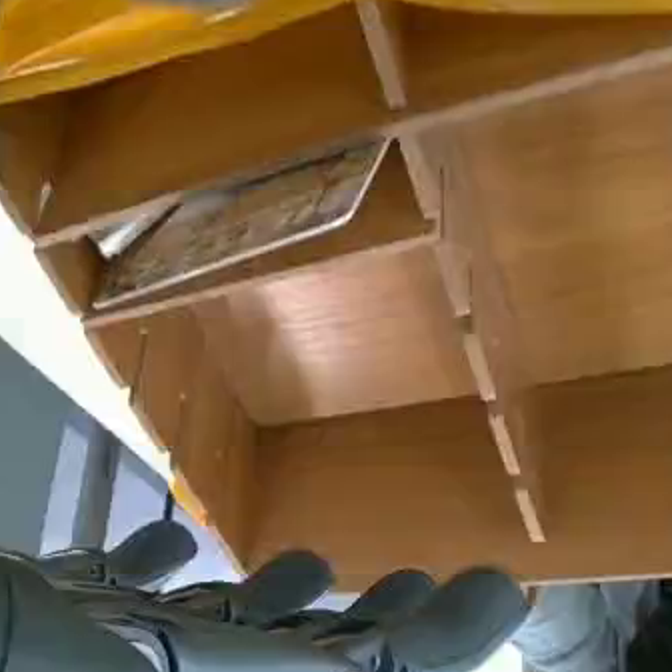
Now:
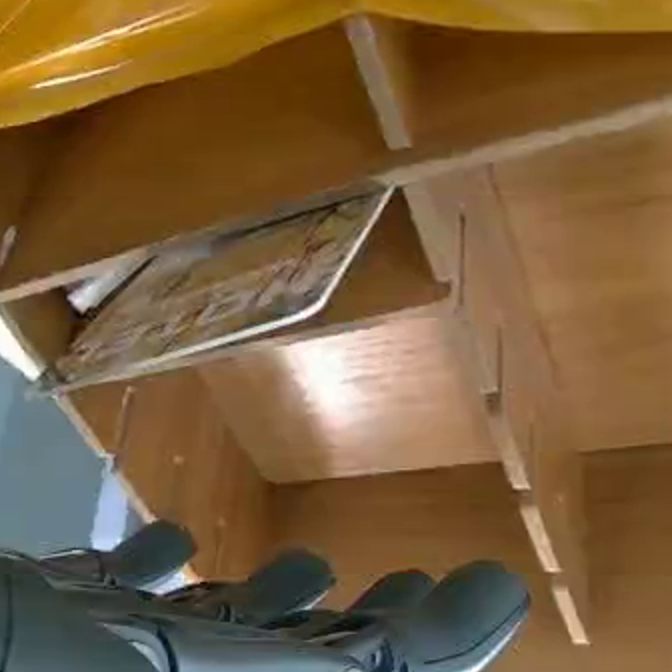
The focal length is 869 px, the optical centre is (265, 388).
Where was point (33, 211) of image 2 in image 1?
[67, 168]
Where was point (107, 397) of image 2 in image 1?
[125, 336]
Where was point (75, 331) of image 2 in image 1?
[101, 274]
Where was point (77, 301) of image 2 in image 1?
[105, 247]
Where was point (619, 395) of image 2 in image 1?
[564, 332]
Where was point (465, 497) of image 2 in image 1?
[436, 428]
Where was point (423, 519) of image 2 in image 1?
[397, 449]
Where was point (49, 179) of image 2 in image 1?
[78, 141]
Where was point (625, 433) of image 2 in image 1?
[569, 366]
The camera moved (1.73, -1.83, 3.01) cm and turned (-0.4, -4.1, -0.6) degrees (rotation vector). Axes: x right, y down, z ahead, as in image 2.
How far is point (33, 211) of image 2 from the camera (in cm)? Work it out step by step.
Same point in image 1: (67, 168)
Lens distortion: small
Corrected for the turn = (67, 168) rotated by (0.4, 4.1, 0.6) degrees = (133, 163)
Shift in x = 133 - 33 = 100 px
Pixels from centre = 133 - 265 = -132 px
Depth = (focal length * move right - pixels from centre * move ahead) / shift = (869 * 1.73 - (-132) * 3.01) / 100 = (1503.37 - (-397.32)) / 100 = 1900.69 / 100 = 19.0 cm
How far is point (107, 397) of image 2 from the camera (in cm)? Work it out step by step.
Same point in image 1: (125, 336)
Lens distortion: small
Corrected for the turn = (125, 336) rotated by (0.4, 4.1, 0.6) degrees = (189, 329)
Shift in x = 189 - 107 = 82 px
Pixels from centre = 189 - 265 = -76 px
Depth = (focal length * move right - pixels from centre * move ahead) / shift = (869 * 1.73 - (-76) * 3.01) / 82 = (1503.37 - (-228.76)) / 82 = 1732.13 / 82 = 21.1 cm
